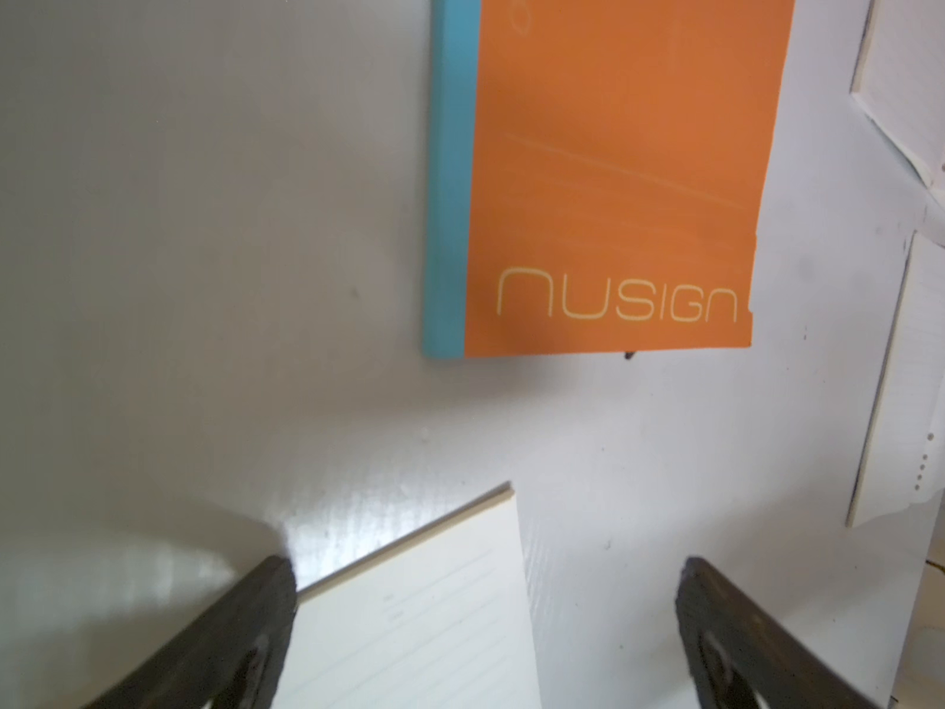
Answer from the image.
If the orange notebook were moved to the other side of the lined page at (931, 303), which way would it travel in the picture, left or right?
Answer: right
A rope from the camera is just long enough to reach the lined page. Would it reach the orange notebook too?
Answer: yes
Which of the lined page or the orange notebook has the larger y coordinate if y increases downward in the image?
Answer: the lined page
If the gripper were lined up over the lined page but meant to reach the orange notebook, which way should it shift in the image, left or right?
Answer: left
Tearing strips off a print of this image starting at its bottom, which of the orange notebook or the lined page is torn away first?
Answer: the lined page
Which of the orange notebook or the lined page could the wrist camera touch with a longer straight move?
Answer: the lined page
